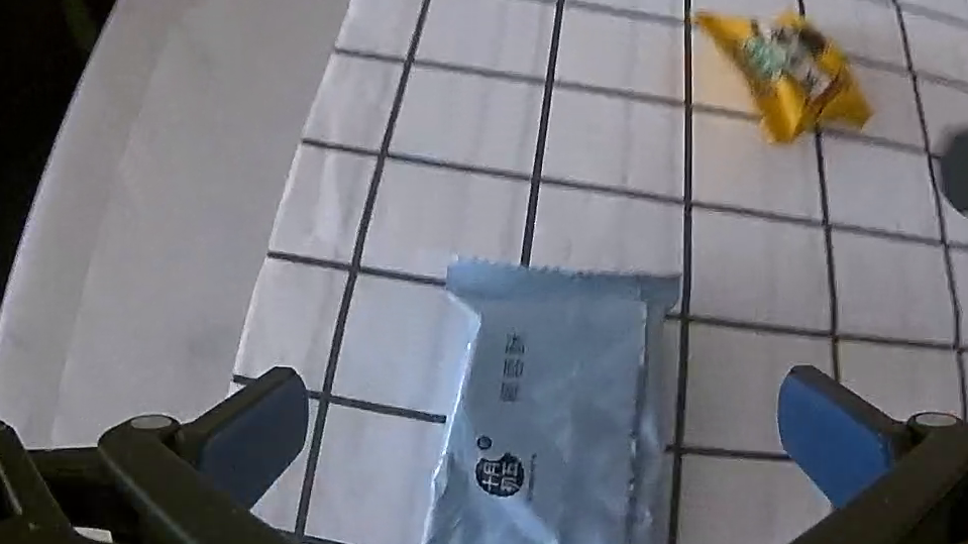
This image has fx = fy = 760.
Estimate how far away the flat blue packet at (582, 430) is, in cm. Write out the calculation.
Physical span ≈ 5.4 cm
Opposite edges: (444, 421), (666, 436)
Span in pixels = √((666 - 444)² + (436 - 421)²) = 223 px
Distance = focal length · physical span / span in pixels = 760 · 5.4 / 223 = 18.4 cm
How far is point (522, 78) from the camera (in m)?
0.24
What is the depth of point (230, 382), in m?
0.18
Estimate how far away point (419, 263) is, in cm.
20.8
